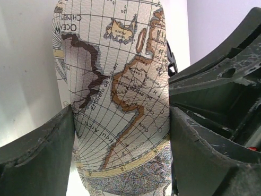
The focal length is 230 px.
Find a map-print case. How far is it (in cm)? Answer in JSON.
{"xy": [116, 89], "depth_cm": 12.6}
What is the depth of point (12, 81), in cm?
14.2
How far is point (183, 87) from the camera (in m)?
0.16
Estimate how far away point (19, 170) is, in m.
0.07
